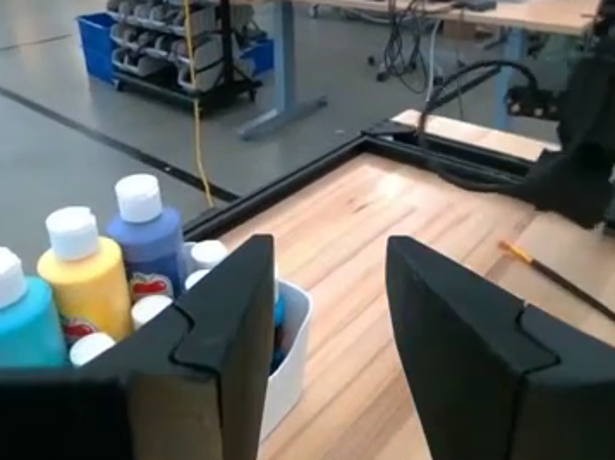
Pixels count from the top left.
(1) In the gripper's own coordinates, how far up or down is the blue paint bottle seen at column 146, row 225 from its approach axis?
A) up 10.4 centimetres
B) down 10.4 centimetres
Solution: B) down 10.4 centimetres
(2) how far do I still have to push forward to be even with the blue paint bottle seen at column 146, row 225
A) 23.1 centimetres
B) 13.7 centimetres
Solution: A) 23.1 centimetres
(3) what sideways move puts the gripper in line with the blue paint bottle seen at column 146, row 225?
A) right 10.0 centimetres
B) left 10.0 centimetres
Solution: B) left 10.0 centimetres
